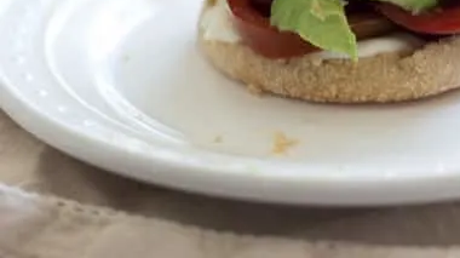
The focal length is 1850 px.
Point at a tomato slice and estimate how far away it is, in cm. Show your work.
Position in the image: (289, 40)
Edges: (235, 21), (391, 30)
Size in the image = √((391 - 235)² + (30 - 21)²) = 156 px
Actual size ≈ 4.6 cm
Depth = focal length · actual size / size in the image = 1850 · 4.6 / 156 = 54.6 cm
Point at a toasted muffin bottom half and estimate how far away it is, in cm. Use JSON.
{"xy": [367, 70], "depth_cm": 53.5}
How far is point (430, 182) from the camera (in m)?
0.460
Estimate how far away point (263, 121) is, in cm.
53.0
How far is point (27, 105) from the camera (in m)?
0.504
